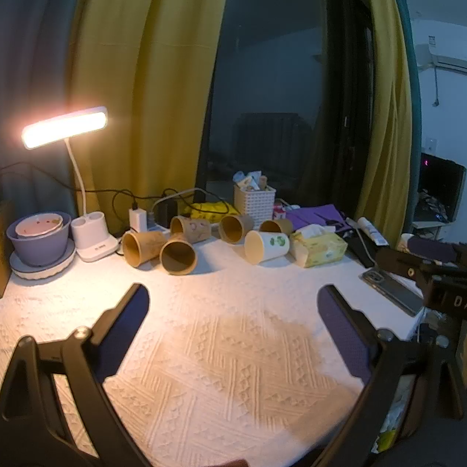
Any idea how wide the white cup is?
0.059 metres.
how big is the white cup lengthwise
0.102 metres.
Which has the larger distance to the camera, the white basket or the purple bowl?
The white basket.
